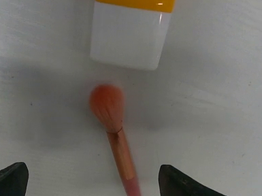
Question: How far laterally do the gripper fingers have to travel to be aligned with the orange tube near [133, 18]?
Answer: right 2 cm

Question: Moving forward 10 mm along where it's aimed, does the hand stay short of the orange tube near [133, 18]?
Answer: yep

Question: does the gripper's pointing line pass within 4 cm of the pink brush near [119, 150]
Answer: yep

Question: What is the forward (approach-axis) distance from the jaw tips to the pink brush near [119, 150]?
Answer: approx. 2 cm

